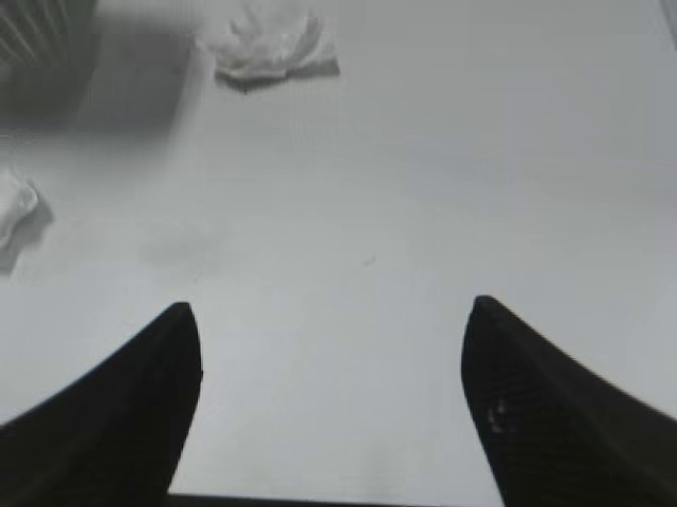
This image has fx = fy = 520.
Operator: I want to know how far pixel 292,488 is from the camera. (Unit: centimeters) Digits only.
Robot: 27.7
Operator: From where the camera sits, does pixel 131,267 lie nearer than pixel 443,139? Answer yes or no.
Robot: Yes
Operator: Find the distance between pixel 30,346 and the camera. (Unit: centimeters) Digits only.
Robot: 30.9
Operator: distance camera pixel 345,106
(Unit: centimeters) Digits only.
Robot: 40.3
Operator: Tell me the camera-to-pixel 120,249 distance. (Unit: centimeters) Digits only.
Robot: 34.2
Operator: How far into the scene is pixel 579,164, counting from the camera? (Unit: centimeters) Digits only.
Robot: 38.4
